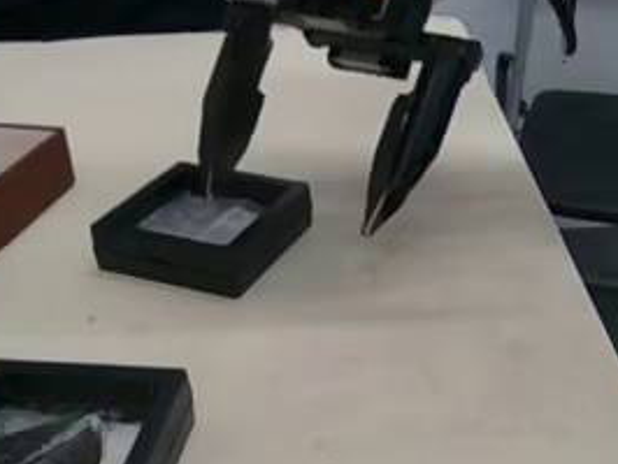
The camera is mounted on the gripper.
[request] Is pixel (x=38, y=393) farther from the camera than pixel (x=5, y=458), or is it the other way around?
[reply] Pixel (x=38, y=393)
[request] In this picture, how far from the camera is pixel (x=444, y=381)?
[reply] Approx. 11.9 inches
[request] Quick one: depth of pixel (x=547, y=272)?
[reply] Approx. 14.1 inches
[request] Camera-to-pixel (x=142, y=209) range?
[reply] Approx. 15.4 inches
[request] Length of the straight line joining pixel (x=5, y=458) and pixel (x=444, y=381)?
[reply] Approx. 9.3 inches
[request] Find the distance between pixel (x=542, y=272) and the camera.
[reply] Approx. 14.1 inches
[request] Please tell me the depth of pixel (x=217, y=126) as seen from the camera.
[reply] Approx. 14.9 inches
